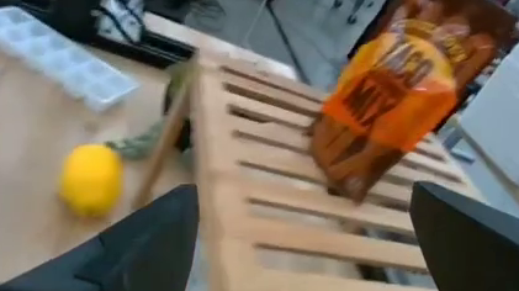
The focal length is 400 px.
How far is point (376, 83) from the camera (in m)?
0.228
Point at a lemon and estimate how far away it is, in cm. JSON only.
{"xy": [91, 175], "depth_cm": 32.1}
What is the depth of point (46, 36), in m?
0.473
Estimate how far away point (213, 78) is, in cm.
26.8
